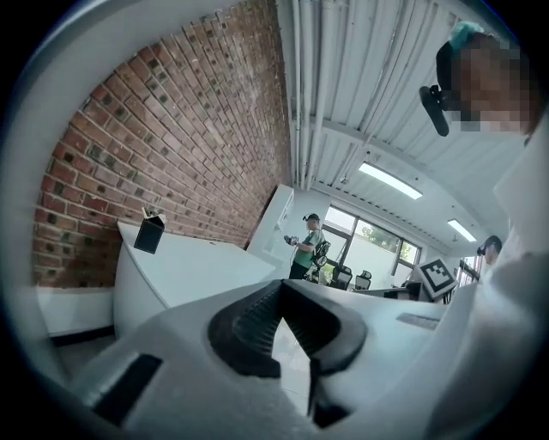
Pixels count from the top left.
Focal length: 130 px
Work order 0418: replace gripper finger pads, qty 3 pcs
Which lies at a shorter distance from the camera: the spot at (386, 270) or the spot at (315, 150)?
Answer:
spot at (315, 150)
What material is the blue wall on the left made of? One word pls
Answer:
Brick (it's red-brown, not blue)
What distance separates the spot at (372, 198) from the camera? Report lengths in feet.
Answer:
9.2
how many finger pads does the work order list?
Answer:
3 pcs
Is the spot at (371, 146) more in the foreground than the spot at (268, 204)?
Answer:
Yep.
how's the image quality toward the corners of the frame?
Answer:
Dark, with fisheye distortion
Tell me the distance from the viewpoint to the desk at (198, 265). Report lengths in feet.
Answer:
1.8
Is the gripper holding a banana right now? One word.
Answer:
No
